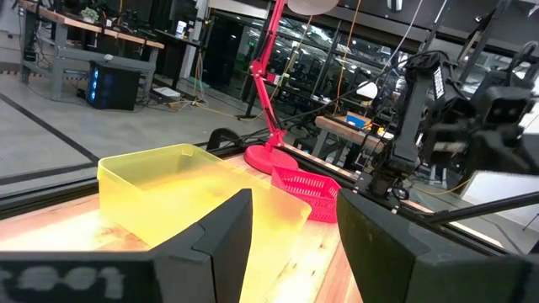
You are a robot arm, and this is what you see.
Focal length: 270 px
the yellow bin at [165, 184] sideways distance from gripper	19cm to the left
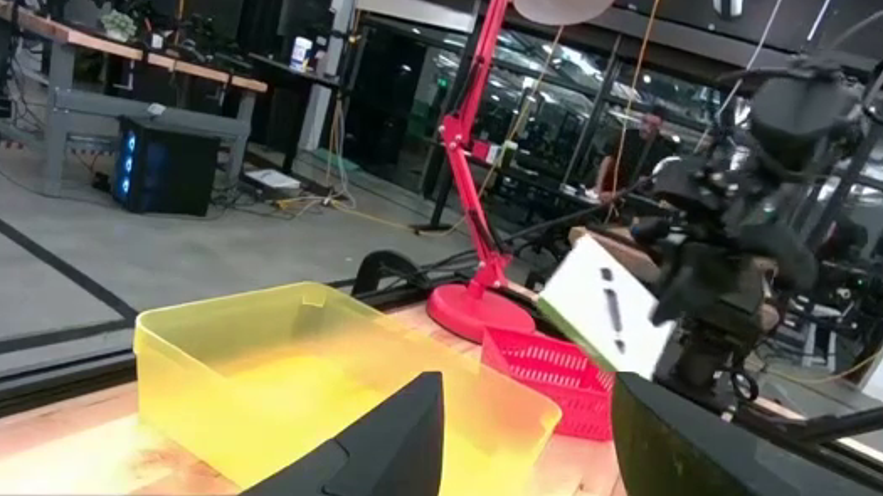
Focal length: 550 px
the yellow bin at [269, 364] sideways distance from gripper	19cm to the left
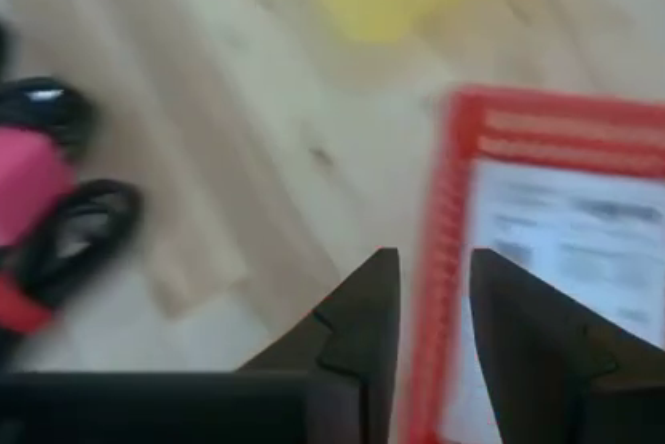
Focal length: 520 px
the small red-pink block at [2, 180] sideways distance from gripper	16cm to the left
